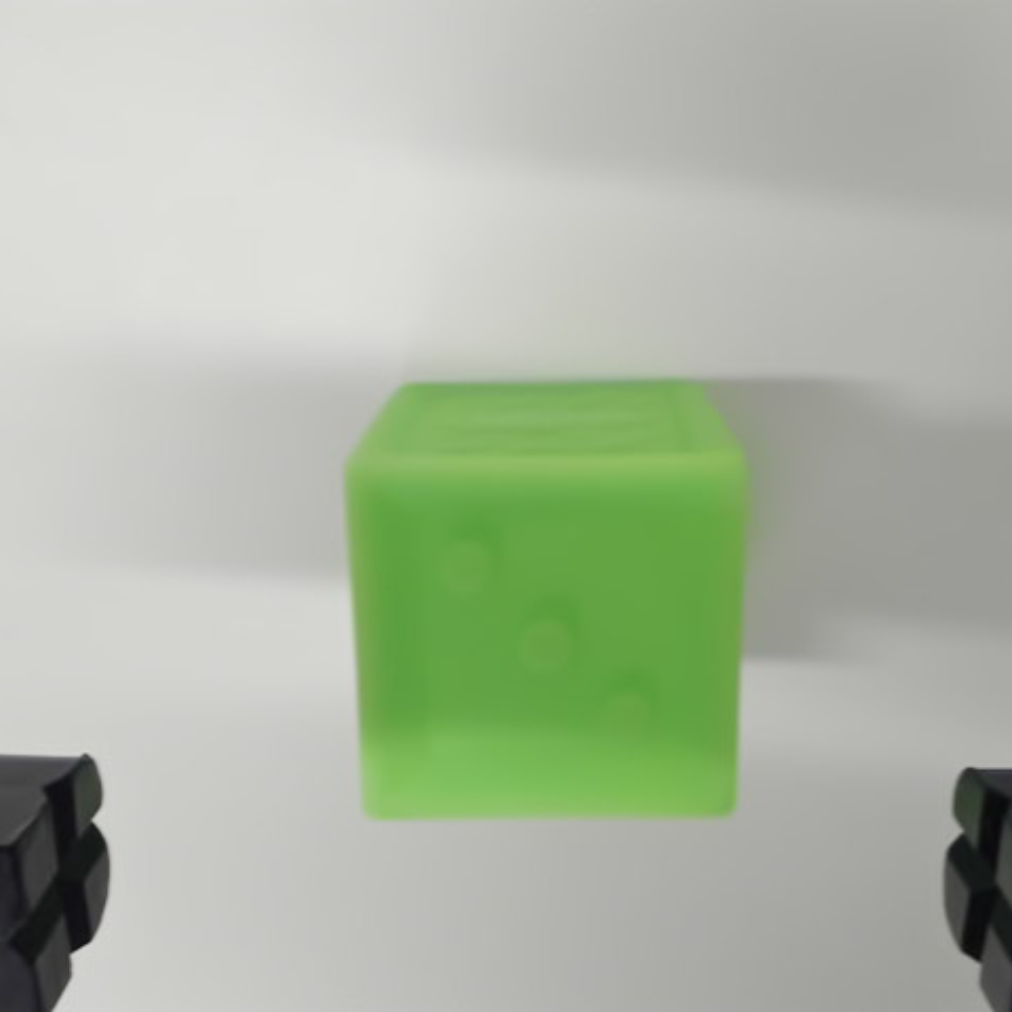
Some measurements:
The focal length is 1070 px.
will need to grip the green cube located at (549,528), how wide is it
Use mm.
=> Around 55 millimeters across.
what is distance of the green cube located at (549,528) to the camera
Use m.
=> I'd estimate 0.148 meters.
